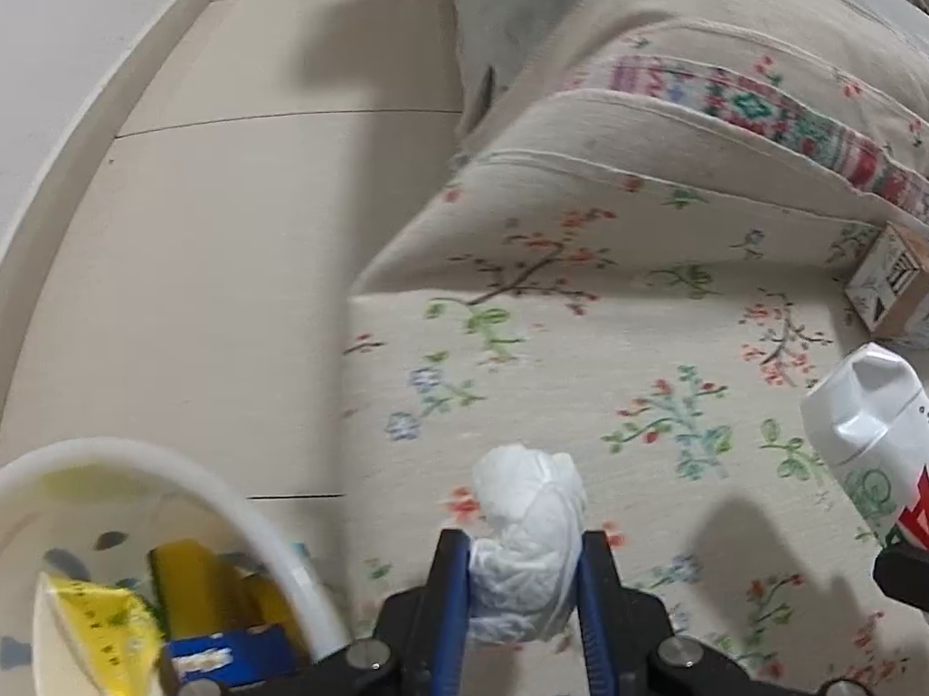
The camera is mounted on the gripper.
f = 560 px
To push the crushed white plastic bottle located at (873, 423) closer to the white tissue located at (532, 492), which way in the camera image should the gripper shove it, left or right?
A. left
B. right

A

Does a push to the right in the image carry the crushed white plastic bottle located at (873, 423) toward or away from the white tissue?
A. away from
B. toward

A

